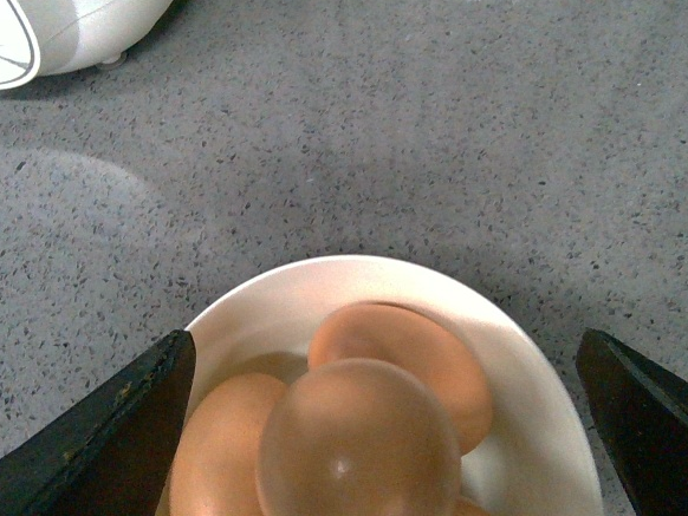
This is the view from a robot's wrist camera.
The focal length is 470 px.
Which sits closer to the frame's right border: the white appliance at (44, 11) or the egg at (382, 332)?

the egg

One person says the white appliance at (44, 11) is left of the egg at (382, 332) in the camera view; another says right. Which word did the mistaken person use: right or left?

right

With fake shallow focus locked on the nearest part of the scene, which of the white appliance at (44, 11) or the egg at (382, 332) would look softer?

the white appliance

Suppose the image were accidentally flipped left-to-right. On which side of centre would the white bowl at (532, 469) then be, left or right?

left

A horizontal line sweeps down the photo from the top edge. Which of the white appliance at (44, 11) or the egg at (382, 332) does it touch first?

the white appliance

